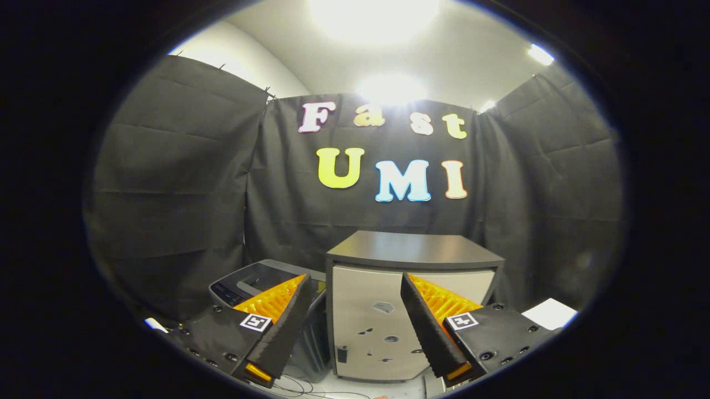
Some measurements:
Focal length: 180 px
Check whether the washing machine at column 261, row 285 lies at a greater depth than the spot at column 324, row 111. Nope
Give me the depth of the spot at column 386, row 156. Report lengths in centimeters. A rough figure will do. Looks like 103 centimeters.
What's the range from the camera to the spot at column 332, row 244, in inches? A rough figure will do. It's about 39 inches away.
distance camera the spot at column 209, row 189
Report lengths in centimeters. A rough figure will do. 77 centimeters or so.
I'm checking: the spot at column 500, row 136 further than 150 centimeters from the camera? Nope
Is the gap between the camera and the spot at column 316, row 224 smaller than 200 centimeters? Yep
